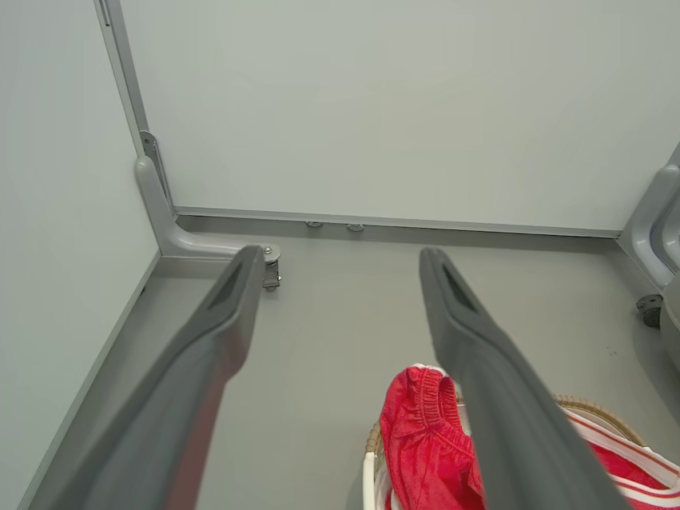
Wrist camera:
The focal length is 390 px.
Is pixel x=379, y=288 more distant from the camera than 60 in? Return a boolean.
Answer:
false
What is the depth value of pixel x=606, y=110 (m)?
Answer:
Depth: 0.648 m.
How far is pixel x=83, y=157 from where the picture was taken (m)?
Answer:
It's roughly 0.446 m from the lens.
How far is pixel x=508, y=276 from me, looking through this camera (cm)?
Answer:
Estimated at 80.8 cm.
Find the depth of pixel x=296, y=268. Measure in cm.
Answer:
Pixel x=296, y=268 sits about 78.7 cm away.
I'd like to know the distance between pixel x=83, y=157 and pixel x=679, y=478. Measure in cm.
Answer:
Around 70.5 cm, point to point.
